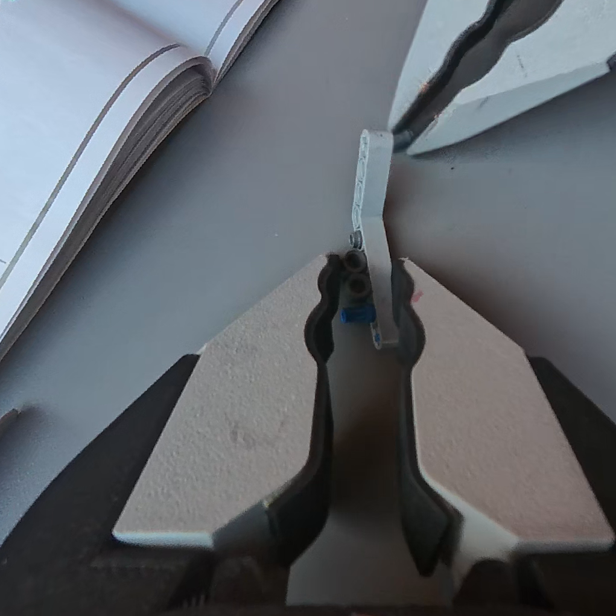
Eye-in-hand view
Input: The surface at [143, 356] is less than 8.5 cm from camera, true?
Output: no
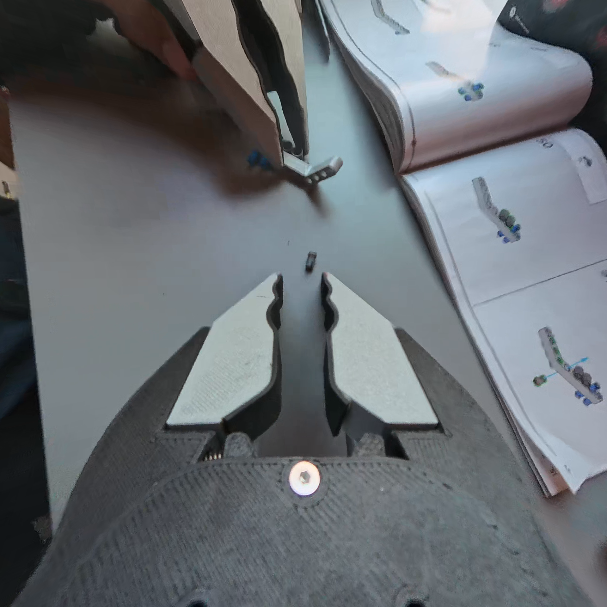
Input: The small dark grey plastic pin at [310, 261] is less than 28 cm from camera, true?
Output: yes
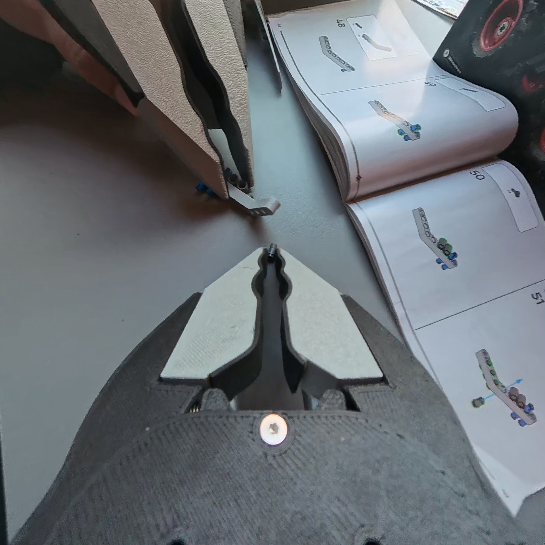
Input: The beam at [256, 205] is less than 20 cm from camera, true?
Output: yes
